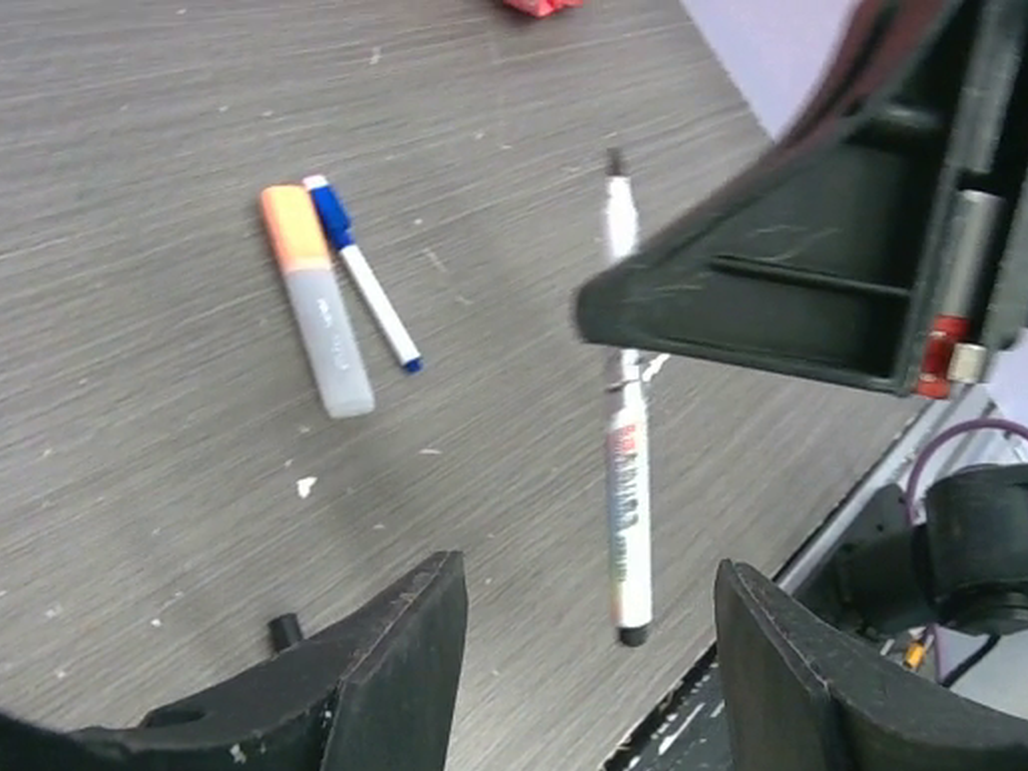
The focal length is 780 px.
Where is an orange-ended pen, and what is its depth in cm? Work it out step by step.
Position in the image: (290, 214)
Endpoints: (280, 186), (352, 414)
Span in pixels = √((352 - 280)² + (414 - 186)²) = 239 px
Physical span ≈ 11.7 cm
Distance = focal length · physical span / span in pixels = 780 · 11.7 / 239 = 38.2 cm
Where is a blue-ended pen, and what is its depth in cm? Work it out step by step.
Position in the image: (334, 220)
Endpoints: (311, 176), (413, 373)
Span in pixels = √((413 - 311)² + (373 - 176)²) = 222 px
Physical span ≈ 11.1 cm
Distance = focal length · physical span / span in pixels = 780 · 11.1 / 222 = 39.0 cm
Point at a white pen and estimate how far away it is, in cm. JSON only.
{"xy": [623, 370], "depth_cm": 20.2}
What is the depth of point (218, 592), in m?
0.316
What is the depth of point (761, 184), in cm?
18.2
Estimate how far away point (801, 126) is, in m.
0.205
